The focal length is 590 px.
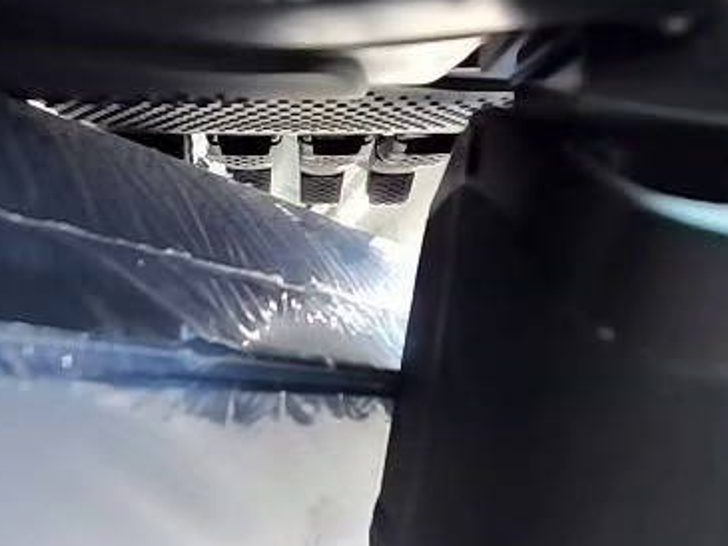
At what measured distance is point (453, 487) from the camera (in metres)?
0.067

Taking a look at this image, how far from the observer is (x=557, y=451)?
0.057 m

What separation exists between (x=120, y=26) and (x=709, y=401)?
0.058m

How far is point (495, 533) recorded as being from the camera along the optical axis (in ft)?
0.205

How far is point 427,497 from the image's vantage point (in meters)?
0.072

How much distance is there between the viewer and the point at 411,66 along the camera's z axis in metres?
0.055

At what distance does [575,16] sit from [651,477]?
39mm

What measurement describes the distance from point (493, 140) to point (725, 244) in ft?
0.072

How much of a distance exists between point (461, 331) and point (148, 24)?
4.3 centimetres

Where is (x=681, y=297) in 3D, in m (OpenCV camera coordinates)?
(0.025, 0.002, 0.051)

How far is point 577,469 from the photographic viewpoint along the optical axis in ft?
0.186

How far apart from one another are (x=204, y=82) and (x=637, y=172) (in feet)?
0.127

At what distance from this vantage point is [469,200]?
0.211 ft

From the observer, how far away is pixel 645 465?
0.055 metres

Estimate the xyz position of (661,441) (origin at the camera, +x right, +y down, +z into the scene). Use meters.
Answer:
(0.025, 0.014, 0.054)

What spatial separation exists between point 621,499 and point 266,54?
0.161 ft

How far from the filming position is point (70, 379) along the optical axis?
64mm

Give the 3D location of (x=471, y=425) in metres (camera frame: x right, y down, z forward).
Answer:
(0.011, 0.016, 0.065)
